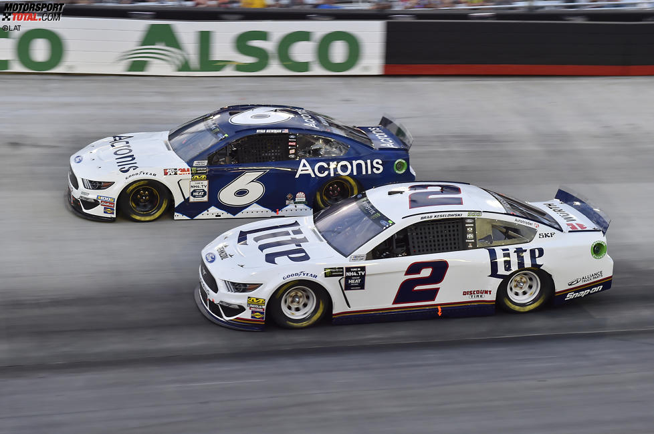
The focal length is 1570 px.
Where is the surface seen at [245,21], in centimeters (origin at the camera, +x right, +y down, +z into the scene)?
(-178, -427, 3403)

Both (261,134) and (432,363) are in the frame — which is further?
(261,134)

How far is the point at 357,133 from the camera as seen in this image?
23.1 meters

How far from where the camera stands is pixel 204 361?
14.6m

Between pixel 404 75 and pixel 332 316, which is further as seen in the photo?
pixel 404 75

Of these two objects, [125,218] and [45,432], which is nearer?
[45,432]

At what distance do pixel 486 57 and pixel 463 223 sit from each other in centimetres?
2013

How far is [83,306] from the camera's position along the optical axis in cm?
1667

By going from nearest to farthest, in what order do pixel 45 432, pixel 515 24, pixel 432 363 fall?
pixel 45 432 → pixel 432 363 → pixel 515 24

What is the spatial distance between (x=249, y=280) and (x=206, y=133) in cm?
674

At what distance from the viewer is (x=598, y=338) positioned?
16.0m

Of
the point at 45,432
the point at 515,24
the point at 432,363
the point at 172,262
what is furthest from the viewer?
the point at 515,24

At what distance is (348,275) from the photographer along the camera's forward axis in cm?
1548

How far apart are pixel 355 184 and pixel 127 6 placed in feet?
45.5

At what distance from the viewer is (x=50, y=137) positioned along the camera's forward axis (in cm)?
2747

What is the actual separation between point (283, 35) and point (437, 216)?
62.2 feet

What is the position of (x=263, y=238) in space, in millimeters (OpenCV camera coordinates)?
(-673, 224, 16656)

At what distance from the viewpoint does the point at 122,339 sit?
604 inches

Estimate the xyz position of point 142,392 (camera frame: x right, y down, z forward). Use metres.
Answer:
(-1.59, 1.51, 13.44)

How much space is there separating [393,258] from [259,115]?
6.71 m

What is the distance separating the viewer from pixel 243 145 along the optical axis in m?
21.1

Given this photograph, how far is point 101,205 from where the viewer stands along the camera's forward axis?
68.0 ft

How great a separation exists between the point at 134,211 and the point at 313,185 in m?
2.51
